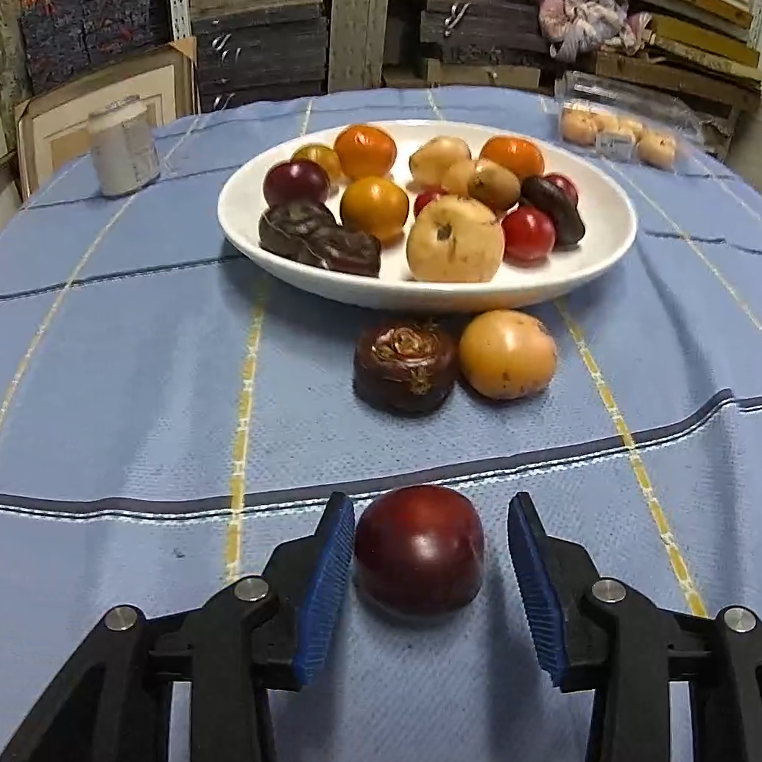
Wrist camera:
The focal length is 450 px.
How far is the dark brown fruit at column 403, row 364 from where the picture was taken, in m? 0.171 m.
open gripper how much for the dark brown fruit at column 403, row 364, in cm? 4.1 cm.
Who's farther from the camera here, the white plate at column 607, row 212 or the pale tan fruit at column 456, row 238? The white plate.
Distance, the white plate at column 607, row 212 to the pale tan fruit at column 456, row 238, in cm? 13.6 cm.
